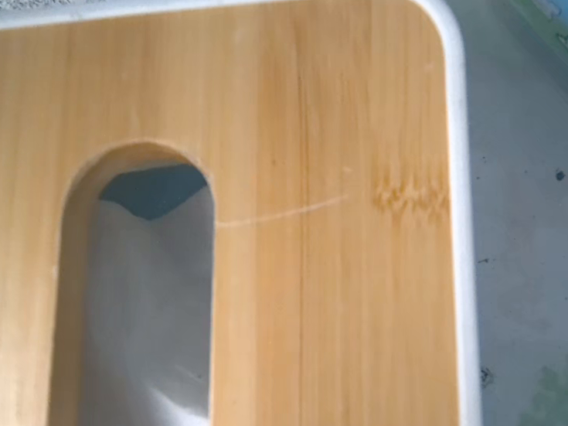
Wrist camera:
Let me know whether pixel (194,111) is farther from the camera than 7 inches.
no
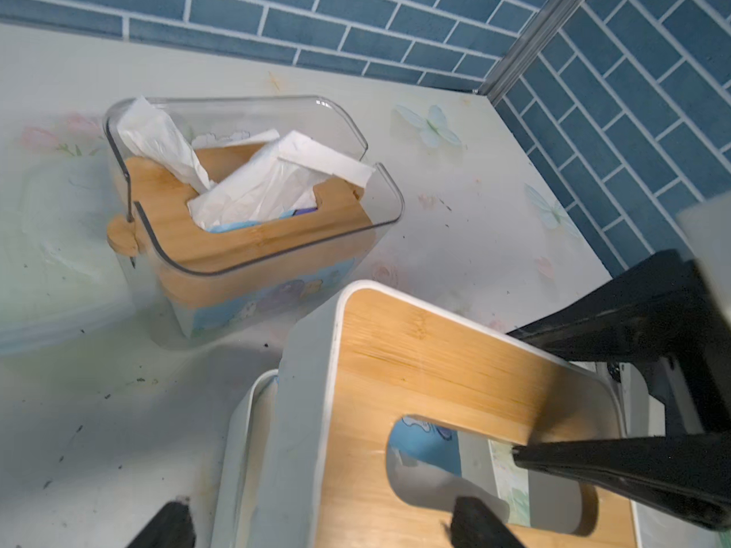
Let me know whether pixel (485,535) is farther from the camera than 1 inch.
yes
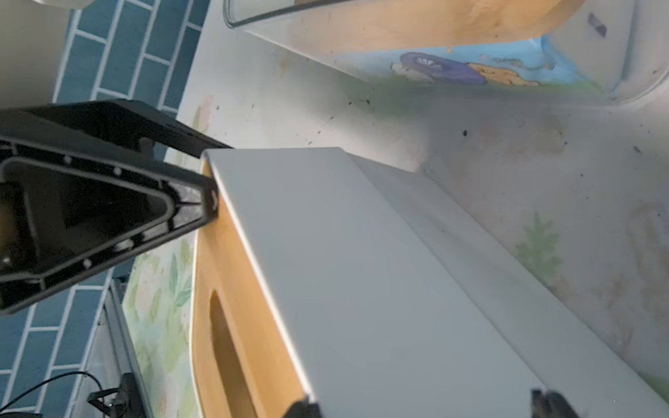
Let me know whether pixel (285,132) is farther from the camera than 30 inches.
no
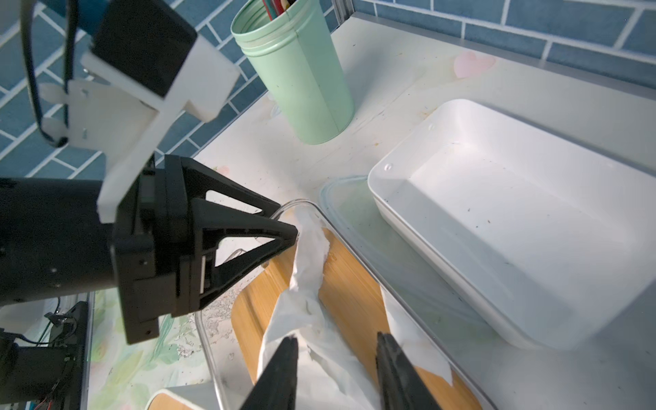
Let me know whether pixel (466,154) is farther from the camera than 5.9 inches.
yes
